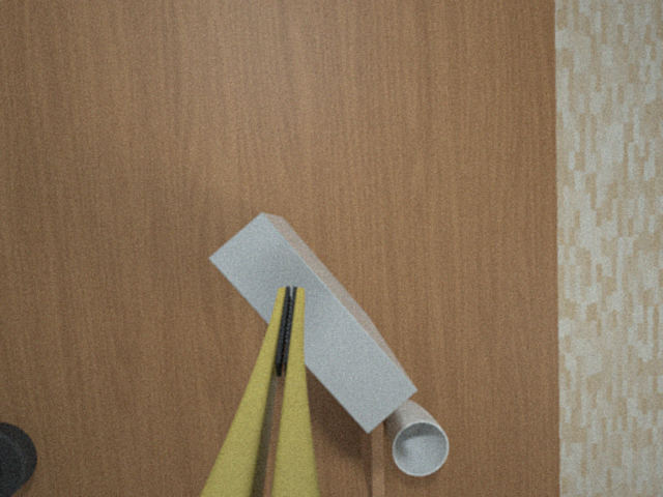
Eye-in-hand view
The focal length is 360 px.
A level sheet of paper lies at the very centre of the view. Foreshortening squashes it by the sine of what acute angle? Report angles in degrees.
84

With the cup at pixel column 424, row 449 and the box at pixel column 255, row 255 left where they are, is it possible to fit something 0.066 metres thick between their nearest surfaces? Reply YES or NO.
YES

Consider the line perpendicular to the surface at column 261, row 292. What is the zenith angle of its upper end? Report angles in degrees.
0

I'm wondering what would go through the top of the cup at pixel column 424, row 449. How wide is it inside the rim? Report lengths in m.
0.060

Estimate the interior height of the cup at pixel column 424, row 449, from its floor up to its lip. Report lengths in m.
0.061

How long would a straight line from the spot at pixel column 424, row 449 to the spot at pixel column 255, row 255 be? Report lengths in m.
0.347

